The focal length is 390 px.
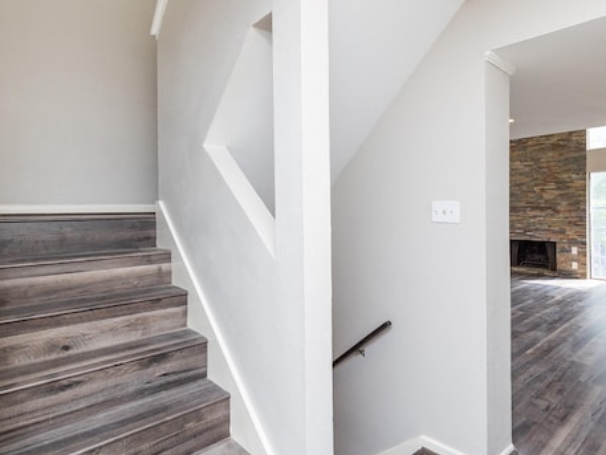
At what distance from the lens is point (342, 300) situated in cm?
298

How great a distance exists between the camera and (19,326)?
175 centimetres

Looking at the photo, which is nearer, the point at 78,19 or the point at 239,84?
the point at 239,84

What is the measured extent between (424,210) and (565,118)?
240 centimetres

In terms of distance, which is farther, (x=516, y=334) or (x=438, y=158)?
(x=516, y=334)

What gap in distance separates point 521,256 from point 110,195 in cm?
812

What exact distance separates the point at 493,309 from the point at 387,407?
1059 mm

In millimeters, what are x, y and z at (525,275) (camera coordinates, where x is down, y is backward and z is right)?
(968, -7757, 4564)

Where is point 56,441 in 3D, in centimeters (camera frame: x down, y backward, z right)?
(76, -151, -88)

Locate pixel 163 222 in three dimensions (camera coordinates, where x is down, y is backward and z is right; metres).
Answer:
(-0.04, -2.50, -0.86)

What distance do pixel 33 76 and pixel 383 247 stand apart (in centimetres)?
276

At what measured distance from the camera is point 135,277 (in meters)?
2.22

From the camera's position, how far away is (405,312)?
244 centimetres

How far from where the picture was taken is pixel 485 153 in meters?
1.94

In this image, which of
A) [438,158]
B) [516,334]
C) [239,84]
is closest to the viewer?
[239,84]

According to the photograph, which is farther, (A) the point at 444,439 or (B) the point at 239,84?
(A) the point at 444,439

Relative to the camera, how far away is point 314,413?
142cm

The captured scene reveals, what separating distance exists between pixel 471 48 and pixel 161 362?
2.18 metres

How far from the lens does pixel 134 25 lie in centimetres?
322

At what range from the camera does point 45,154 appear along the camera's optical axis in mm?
2978

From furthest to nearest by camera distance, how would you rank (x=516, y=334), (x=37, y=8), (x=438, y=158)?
1. (x=516, y=334)
2. (x=37, y=8)
3. (x=438, y=158)

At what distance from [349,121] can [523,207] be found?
7084mm

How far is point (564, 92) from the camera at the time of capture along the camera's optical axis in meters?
2.70
